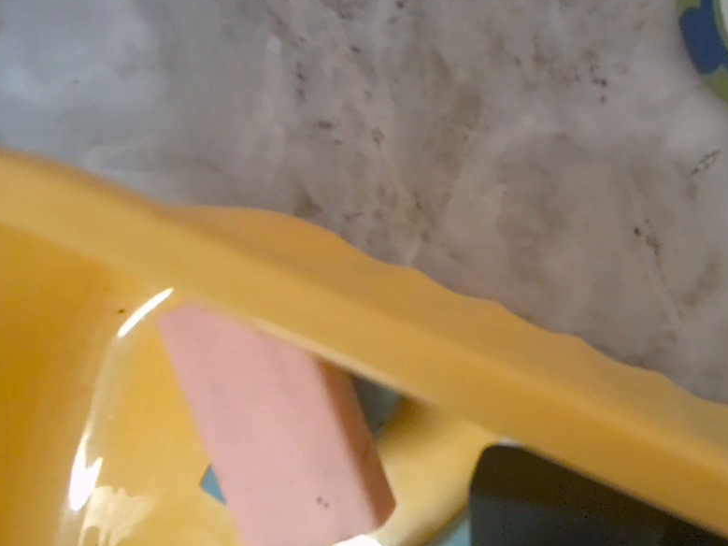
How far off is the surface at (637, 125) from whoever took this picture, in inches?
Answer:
4.2 inches
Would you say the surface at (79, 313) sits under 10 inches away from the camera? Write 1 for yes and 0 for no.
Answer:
1
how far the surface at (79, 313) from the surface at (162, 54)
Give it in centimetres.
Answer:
4.7 centimetres
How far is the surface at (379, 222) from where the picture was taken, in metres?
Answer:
0.126 metres
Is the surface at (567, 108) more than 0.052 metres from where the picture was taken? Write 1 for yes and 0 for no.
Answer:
1
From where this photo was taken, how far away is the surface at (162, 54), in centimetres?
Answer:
13.7 centimetres
